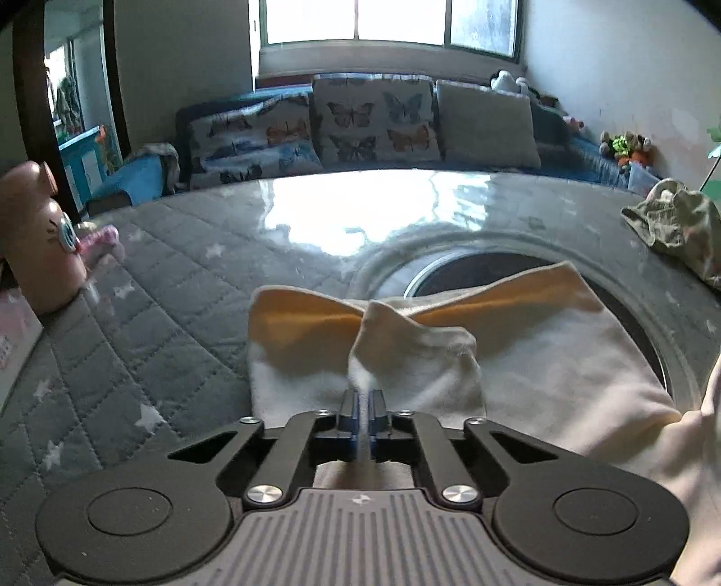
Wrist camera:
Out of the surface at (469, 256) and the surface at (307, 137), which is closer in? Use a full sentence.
The nearer to the camera, of the surface at (469, 256) and the surface at (307, 137), is the surface at (469, 256).
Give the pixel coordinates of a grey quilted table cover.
(180, 271)
